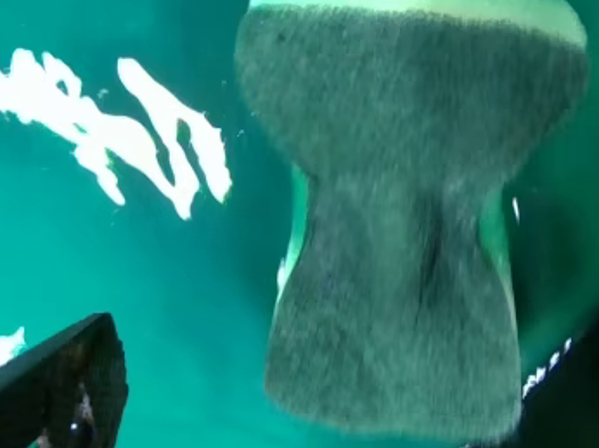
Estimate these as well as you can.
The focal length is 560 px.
1. For alignment with the dark green tray at (28, 248), would you move the gripper left or right? Use a full sentence.
The lateral correction needed for the dark green tray at (28, 248) is to the left.
2. To line the hand up with the grey-green sponge at (409, 196), how far left or right, and how far up or down, in cm? Use a full sentence.
The planar move that aligns the end effector with the grey-green sponge at (409, 196) is 0.7 cm to the right and 2.3 cm up.
3. Along the gripper's forward direction, how far do the fingertips have left to the dark green tray at (28, 248), in cm? Use a full sentence.
Measured along the approach axis, the fingertips are short of the dark green tray at (28, 248) by 4.4 cm.
4. How far forward is the grey-green sponge at (409, 196), measured from the fingertips along where the gripper points, in cm? Use a full sentence.
The approach-axis offset between the TCP and the grey-green sponge at (409, 196) is 1.0 cm.
